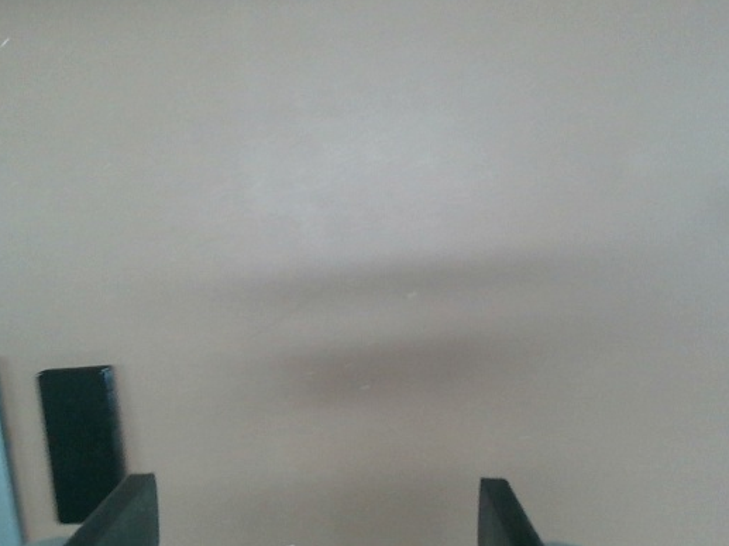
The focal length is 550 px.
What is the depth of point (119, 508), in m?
0.129
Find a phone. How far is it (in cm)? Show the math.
Pixel: (81, 439)
Edge pixels: (48, 448), (122, 438)
Apparent span = √((122 − 48)² + (448 − 438)²) = 75 px
Real span ≈ 7.5 cm
Distance = focal length × real span / apparent span = 550 × 7.5 / 75 = 55.0 cm
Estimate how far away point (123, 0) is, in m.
0.481
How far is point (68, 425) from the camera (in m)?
0.529
